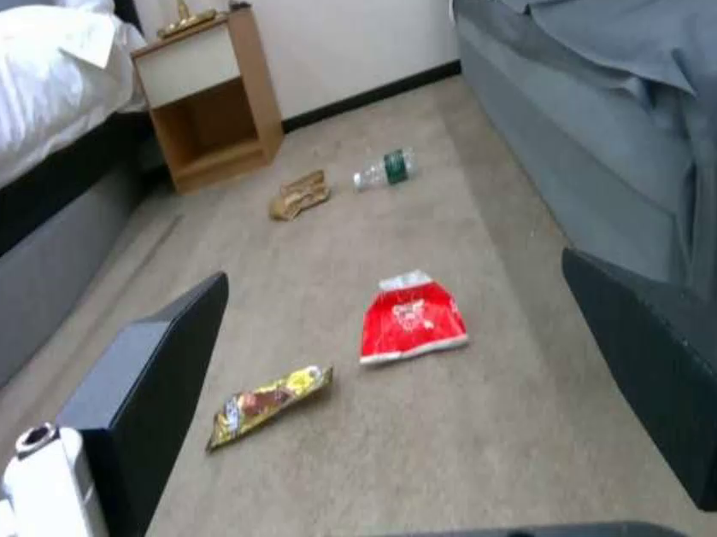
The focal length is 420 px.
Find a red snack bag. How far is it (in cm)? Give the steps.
Pixel: (413, 318)
Edge pixels: (364, 325), (455, 304)
Size in the image = √((455 - 364)² + (325 - 304)²) = 93 px
Physical size ≈ 14.7 cm
Depth = focal length · physical size / size in the image = 420 · 14.7 / 93 = 66.4 cm
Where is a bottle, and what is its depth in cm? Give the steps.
Pixel: (396, 168)
Edge pixels: (354, 181), (415, 160)
Size in the image = √((415 - 354)² + (181 - 160)²) = 65 px
Physical size ≈ 17.5 cm
Depth = focal length · physical size / size in the image = 420 · 17.5 / 65 = 113.1 cm
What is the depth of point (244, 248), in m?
1.131
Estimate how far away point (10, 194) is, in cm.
104.3
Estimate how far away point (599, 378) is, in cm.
52.6
